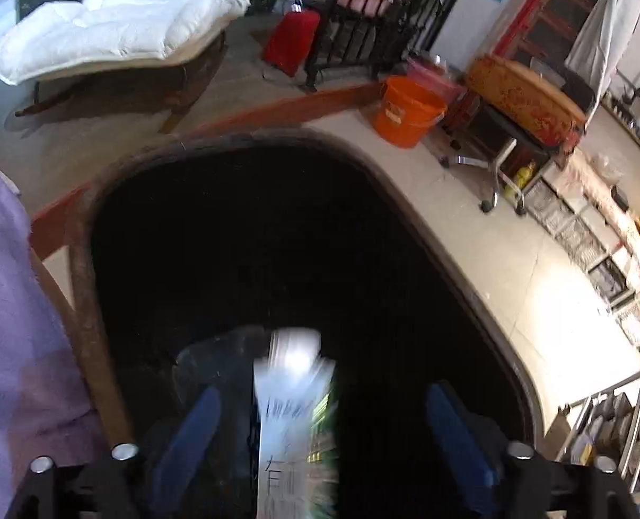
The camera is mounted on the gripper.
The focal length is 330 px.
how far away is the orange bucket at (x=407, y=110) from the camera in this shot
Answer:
49.4 in
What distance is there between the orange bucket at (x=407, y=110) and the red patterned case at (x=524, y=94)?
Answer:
19.8 in
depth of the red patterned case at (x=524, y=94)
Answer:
37.8 in
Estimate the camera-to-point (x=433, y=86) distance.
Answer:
55.3 in
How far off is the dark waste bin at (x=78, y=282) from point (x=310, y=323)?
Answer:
10.6 in
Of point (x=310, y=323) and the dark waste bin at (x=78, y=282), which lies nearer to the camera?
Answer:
The dark waste bin at (x=78, y=282)
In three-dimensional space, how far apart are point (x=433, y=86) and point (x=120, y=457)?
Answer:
68.8 in
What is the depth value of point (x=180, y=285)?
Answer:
11.1 in
